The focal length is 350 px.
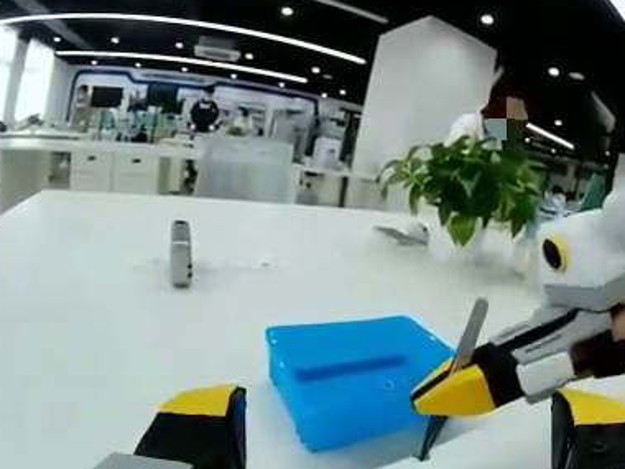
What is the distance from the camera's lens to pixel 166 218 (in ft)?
2.704

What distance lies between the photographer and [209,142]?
162.5cm

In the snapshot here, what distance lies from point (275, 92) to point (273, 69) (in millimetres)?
370

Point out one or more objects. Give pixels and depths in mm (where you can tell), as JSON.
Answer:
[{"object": "white worktop", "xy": [56, 341]}, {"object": "green leafy plant", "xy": [469, 183], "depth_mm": 657}]

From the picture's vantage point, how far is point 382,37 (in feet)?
11.429

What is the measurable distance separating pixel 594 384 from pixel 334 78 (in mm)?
5295

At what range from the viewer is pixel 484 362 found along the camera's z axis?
7.27 inches

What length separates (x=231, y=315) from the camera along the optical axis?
443mm

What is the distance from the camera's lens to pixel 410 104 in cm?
288.3

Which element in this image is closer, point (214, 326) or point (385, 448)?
point (385, 448)

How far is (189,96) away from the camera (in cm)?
497.5

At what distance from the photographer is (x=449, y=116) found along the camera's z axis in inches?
117.22

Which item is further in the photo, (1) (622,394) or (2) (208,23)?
(2) (208,23)

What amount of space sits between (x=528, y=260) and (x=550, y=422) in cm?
49.1

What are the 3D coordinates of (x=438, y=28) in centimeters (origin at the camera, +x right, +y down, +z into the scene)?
(109.6, -198.3, 274.1)

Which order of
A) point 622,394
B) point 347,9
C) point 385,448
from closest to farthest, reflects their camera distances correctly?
point 385,448
point 622,394
point 347,9

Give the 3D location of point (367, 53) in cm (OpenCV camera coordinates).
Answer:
(69.0, -265.5, 457.4)

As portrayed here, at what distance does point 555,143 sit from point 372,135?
2742 mm
